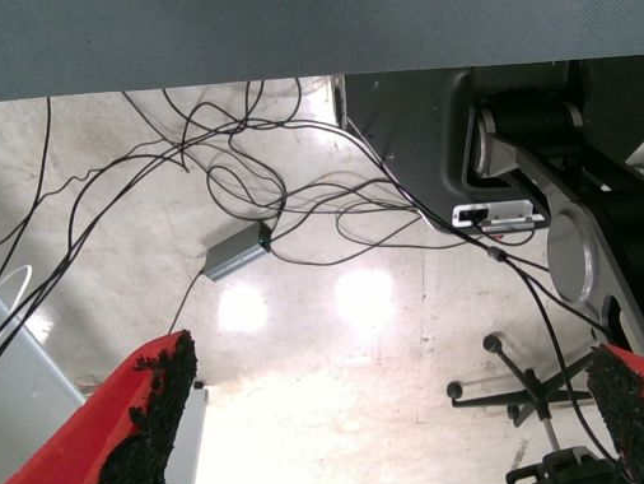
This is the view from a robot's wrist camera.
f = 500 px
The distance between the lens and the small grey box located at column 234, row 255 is 138.6 centimeters.
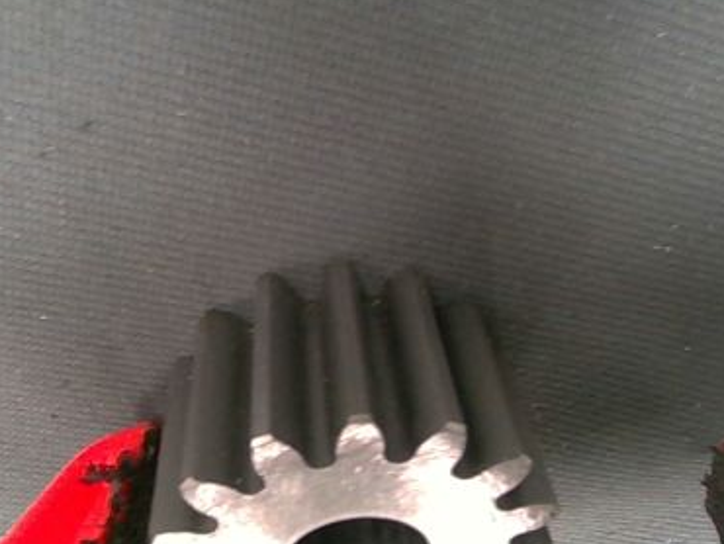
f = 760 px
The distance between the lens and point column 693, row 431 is 10.5 centimeters.
